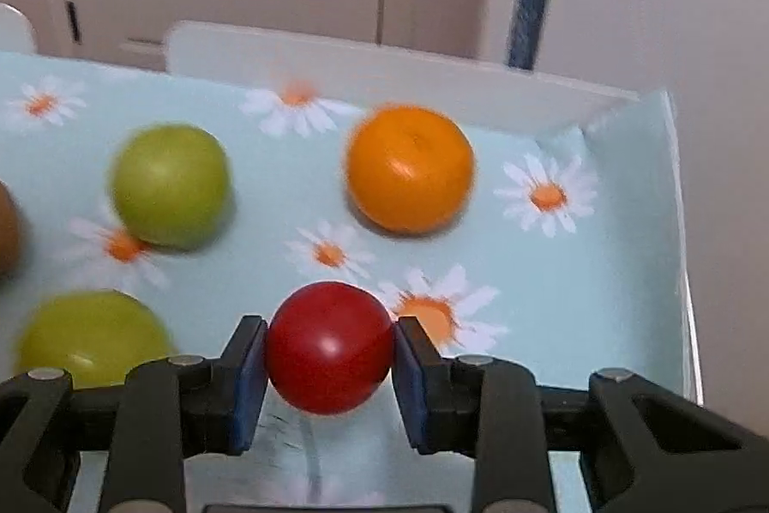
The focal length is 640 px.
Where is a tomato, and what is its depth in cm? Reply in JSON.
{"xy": [327, 347], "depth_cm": 12.8}
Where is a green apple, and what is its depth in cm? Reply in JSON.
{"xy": [171, 177], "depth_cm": 25.0}
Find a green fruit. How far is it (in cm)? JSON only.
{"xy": [94, 335], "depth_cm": 18.1}
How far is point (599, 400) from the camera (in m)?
0.082
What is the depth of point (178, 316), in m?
0.249
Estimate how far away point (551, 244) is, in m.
0.280
